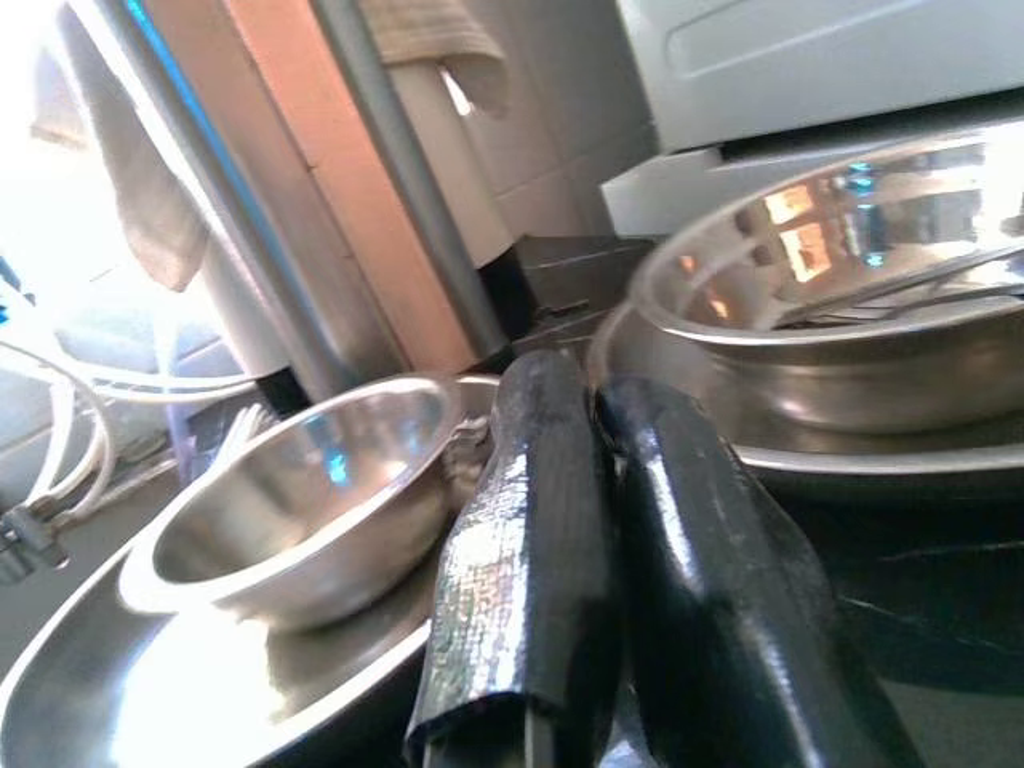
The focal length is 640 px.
Give your best guess for how wide the steel bowl @ column 279, row 535 is.
A. 13.6 cm
B. 9.3 cm
B
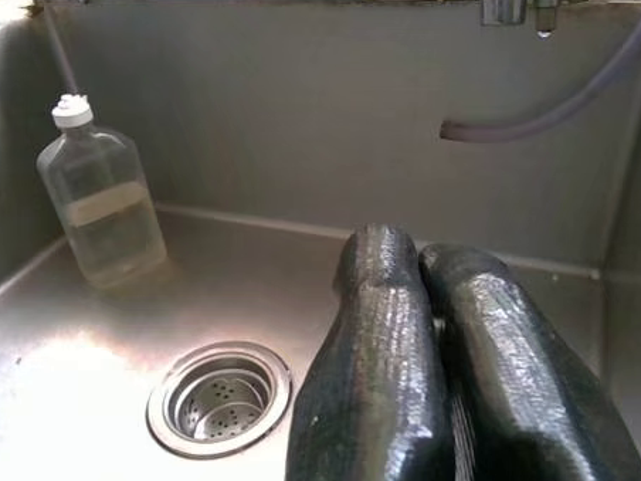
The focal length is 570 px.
Give your best guess for how wide the drain @ column 223, row 397 is.
A. 3.4 cm
B. 10.8 cm
C. 19.4 cm
D. 6.0 cm
B
